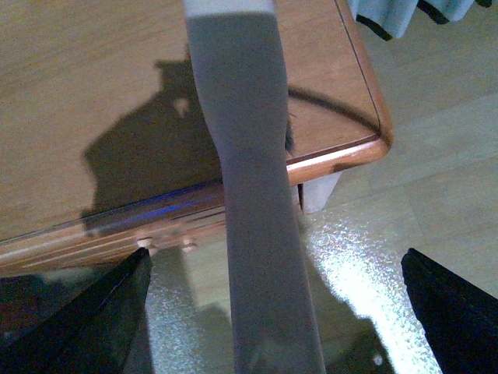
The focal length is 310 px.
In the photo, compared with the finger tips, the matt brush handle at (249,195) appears higher.
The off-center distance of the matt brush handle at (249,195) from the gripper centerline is 0.008 metres left.
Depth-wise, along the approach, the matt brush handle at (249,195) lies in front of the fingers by 0.012 metres.
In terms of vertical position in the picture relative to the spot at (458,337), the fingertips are further up.
